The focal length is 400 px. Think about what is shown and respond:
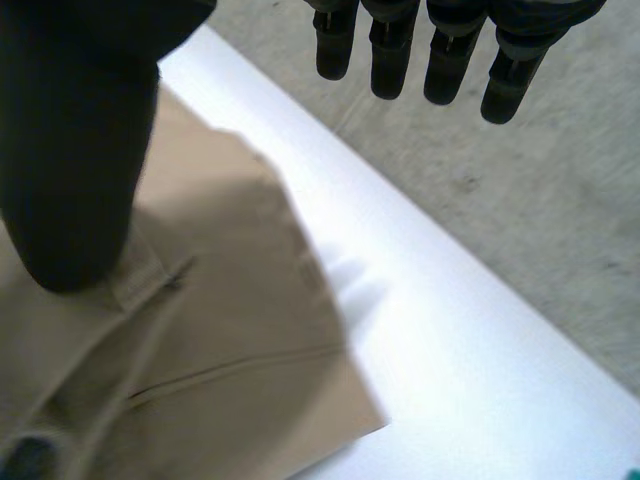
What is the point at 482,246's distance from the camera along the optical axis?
549mm

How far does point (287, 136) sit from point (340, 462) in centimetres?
40.2

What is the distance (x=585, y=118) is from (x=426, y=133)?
0.189m

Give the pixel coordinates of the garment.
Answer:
[231, 331]

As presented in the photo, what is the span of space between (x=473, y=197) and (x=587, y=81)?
0.600 ft

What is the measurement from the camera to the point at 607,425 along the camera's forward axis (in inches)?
15.17

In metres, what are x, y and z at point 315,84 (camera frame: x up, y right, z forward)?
(0.244, -0.002, 0.631)

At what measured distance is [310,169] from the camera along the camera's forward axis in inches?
18.28

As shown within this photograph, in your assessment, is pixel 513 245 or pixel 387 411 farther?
pixel 513 245

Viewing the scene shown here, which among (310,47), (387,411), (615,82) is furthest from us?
(310,47)

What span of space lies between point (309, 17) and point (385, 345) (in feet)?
1.770

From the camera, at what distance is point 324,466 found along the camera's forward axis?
7.23 inches

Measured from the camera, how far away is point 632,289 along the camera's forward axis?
0.472 metres

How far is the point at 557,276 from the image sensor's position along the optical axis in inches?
20.11

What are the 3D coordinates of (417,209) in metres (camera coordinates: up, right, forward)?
(0.039, 0.145, 0.566)

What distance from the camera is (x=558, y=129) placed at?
473 mm

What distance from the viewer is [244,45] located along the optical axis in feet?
2.230

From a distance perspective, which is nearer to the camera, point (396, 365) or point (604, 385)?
point (396, 365)
